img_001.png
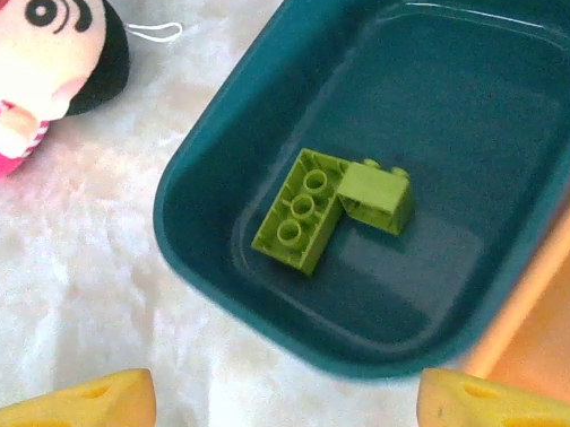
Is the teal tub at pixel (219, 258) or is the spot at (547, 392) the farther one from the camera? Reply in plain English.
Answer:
The teal tub at pixel (219, 258) is deeper.
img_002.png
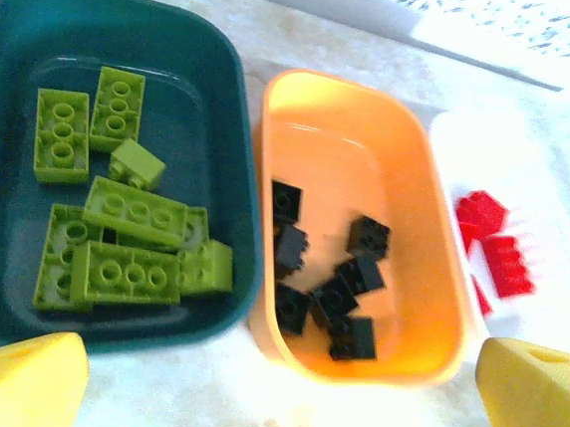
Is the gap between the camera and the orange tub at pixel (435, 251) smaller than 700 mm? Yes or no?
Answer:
Yes
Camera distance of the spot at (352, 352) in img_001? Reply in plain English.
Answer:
The depth is 218 mm.
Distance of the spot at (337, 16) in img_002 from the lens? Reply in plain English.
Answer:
Looks like 499 mm.
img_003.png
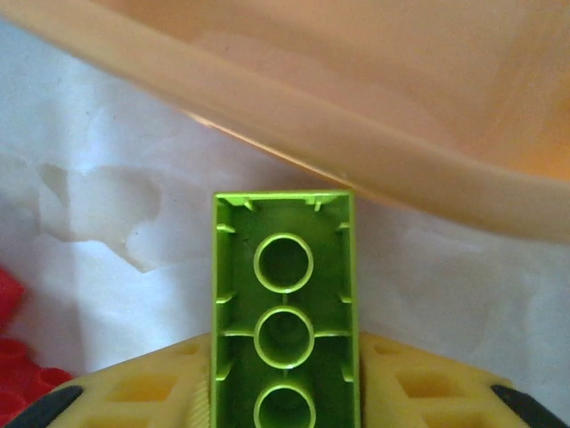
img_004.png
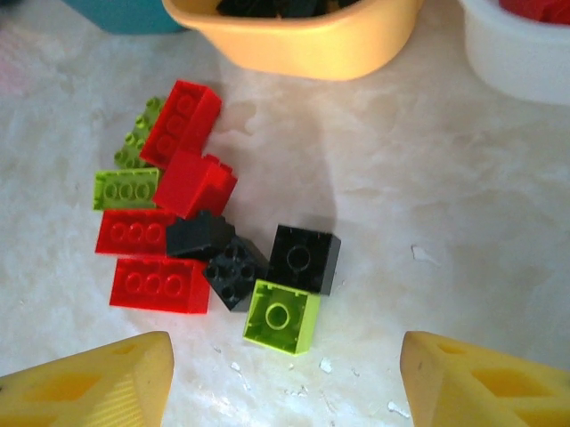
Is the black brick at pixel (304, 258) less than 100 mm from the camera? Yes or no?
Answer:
No
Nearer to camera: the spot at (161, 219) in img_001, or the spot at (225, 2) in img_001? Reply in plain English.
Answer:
I'd say the spot at (161, 219) in img_001.
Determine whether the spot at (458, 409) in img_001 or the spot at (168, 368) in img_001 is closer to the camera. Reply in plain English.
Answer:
The spot at (458, 409) in img_001 is closer to the camera.
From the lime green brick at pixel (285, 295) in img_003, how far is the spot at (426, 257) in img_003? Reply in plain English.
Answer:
Looks like 42 mm.
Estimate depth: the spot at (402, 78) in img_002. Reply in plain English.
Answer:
The spot at (402, 78) in img_002 sits about 489 mm away.
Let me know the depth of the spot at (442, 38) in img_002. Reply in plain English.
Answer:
The depth is 552 mm.
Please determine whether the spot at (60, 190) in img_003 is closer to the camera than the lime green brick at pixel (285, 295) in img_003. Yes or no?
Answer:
No
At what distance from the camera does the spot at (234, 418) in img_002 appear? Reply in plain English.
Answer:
Around 264 mm.
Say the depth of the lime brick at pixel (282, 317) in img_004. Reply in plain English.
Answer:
The depth is 185 mm.
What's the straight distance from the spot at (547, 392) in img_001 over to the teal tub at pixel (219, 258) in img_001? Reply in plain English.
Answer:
~170 mm
